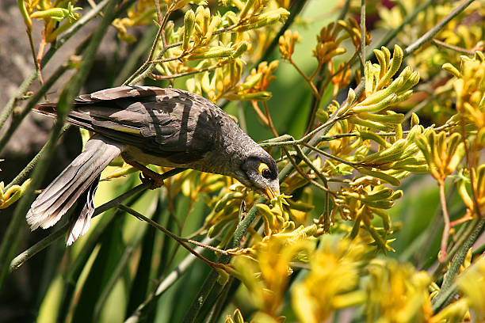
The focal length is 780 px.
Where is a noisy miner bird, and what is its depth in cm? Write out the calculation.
Pixel: (148, 143)
Opposite edges: (32, 205), (246, 134)
Apparent span = √((246 − 32)² + (205 − 134)²) = 225 px
True span ≈ 18.5 cm
Depth = focal length × true span ÷ apparent span = 780 × 18.5 ÷ 225 = 64.1 cm
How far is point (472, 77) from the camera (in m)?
0.449
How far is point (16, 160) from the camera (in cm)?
86.7
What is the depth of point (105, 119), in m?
0.623
